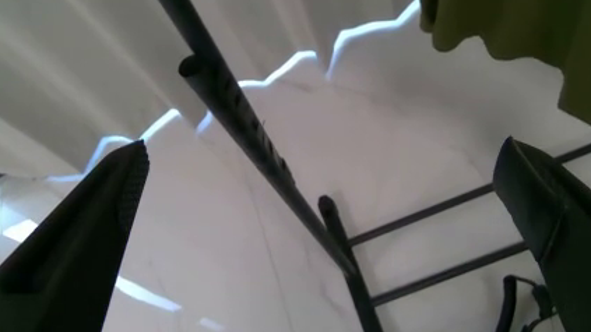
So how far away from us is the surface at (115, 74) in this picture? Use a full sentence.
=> The surface at (115, 74) sits 119 centimetres from the camera.
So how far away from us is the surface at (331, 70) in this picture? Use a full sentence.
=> The surface at (331, 70) sits 133 centimetres from the camera.
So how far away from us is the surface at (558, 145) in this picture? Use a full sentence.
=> The surface at (558, 145) sits 104 centimetres from the camera.
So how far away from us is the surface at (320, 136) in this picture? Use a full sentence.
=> The surface at (320, 136) sits 124 centimetres from the camera.
